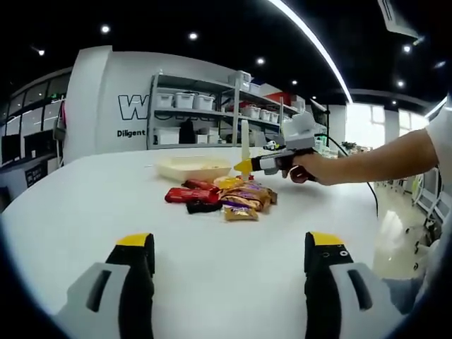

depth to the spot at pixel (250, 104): 331cm
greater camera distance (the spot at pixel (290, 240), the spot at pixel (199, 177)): The spot at pixel (199, 177)
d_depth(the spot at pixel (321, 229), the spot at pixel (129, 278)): 11cm
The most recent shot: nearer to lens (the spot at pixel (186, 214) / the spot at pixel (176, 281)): The spot at pixel (176, 281)
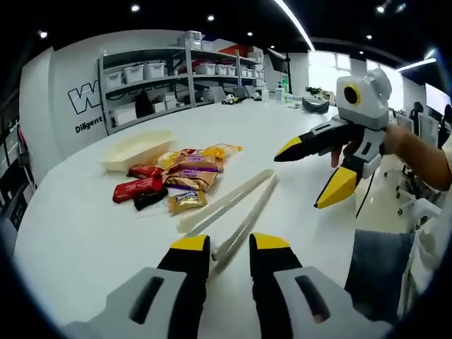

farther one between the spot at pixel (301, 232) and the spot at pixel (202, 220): The spot at pixel (202, 220)
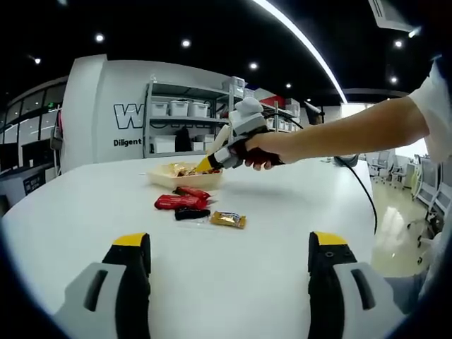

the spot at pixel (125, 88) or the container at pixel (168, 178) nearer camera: The container at pixel (168, 178)
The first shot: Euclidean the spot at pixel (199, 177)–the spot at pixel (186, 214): 13cm
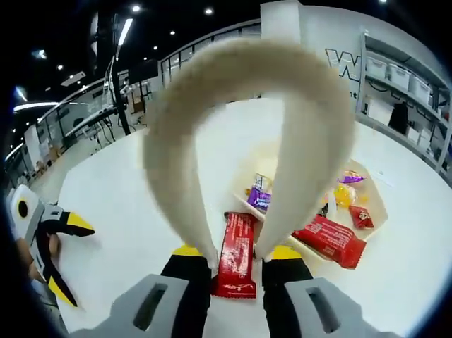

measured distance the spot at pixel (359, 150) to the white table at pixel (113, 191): 58cm
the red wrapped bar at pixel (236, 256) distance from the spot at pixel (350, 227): 14cm
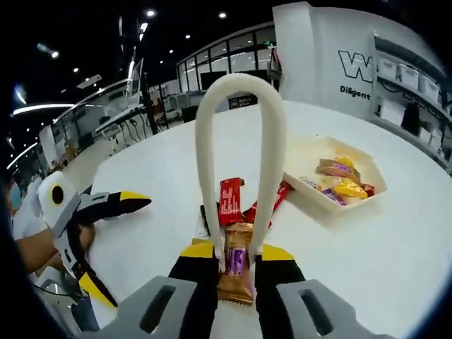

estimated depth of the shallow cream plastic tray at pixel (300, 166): 25cm
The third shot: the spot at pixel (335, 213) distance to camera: 20cm
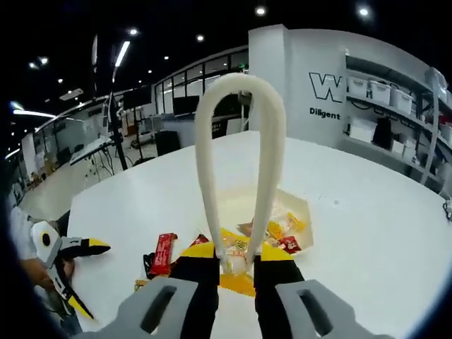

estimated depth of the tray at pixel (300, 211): 28cm
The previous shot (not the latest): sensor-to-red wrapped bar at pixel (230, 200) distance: 18cm
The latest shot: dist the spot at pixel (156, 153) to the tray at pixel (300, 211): 325cm
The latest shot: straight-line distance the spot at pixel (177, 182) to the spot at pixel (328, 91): 252cm
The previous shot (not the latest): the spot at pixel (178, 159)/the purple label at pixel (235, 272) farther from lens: The spot at pixel (178, 159)
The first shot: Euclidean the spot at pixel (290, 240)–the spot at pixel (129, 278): 15cm
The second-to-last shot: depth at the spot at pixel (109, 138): 256cm
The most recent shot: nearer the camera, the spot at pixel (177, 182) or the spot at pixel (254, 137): The spot at pixel (177, 182)
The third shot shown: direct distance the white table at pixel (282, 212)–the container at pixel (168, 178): 24cm
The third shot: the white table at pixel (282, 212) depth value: 22cm
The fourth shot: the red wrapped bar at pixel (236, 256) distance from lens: 11cm
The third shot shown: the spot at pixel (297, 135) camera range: 25cm
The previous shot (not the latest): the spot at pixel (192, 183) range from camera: 25cm
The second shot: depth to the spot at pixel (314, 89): 279cm
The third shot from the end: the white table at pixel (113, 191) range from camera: 20cm
